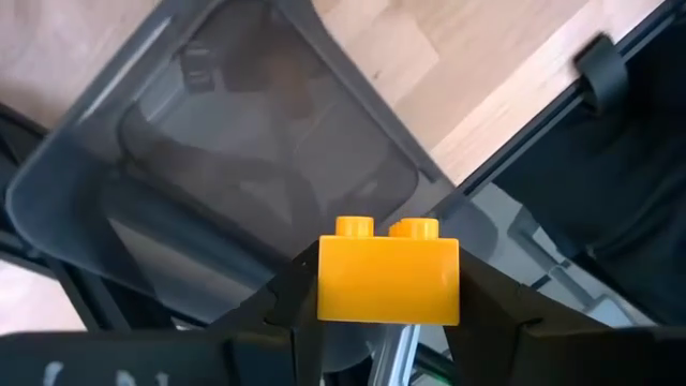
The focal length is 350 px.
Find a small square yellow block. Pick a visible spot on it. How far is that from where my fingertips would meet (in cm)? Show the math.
Where the fingertips would meet: pixel (378, 256), depth ~ 11.0 cm
Small square yellow block: pixel (389, 277), depth ~ 8.2 cm
Forward = object depth - fingertip depth = 8.2 - 11.0 = -2.8 cm
Right of the fingertips ~ 0.0 cm
Down from the fingertips ~ 0.0 cm
Distance = sqrt(forward**2 + right**2 + down**2) = sqrt((-2.8)**2 + 0.0**2 + 0.0**2) = 2.8 cm
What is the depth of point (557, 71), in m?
0.265
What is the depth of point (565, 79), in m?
0.271
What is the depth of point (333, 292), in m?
0.081
